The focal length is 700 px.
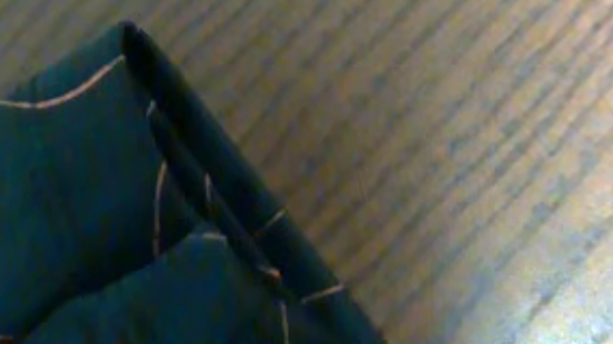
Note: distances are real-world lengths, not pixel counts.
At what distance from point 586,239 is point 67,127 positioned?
0.083 metres

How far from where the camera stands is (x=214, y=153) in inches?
4.36

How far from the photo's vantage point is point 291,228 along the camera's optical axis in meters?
0.113

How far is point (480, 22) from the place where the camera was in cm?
11.5

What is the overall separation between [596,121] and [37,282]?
0.091 meters

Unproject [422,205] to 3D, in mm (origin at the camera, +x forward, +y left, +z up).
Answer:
(116, -18, -5)

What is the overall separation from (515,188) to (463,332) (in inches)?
0.97

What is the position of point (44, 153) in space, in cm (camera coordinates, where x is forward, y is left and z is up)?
(10.2, 4.0, 0.3)

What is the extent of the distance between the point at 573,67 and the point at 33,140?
0.279ft

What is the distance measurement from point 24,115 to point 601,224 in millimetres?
92

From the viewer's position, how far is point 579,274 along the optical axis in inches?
4.61

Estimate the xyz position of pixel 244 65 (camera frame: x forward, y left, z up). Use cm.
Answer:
(11.4, 1.0, 1.7)

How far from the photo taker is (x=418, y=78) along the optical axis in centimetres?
11.5

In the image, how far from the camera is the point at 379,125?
115mm

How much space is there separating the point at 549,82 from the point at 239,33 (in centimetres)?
5.0

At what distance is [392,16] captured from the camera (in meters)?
0.115

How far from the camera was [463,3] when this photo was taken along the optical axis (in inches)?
4.54

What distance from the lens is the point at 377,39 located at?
115 millimetres
